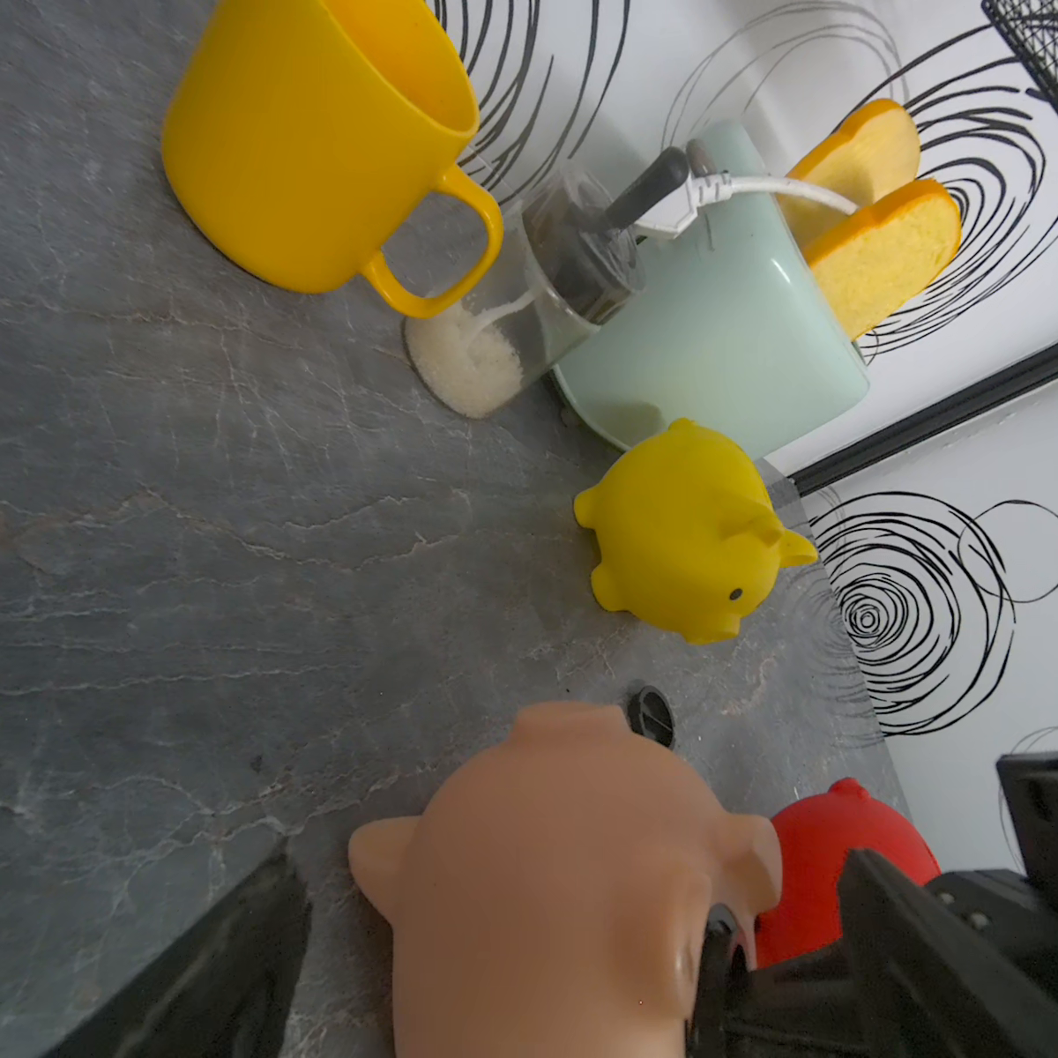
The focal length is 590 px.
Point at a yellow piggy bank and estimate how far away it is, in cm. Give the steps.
Location: (681, 532)
Endpoints: (607, 609), (760, 475)
Size in pixels = √((760 − 607)² + (609 − 475)²) = 203 px
Physical size ≈ 11.2 cm
Distance = focal length × physical size ÷ size in pixels = 590 × 11.2 ÷ 203 = 32.6 cm
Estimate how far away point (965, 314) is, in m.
0.675
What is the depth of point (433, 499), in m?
0.276
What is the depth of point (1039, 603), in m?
0.708
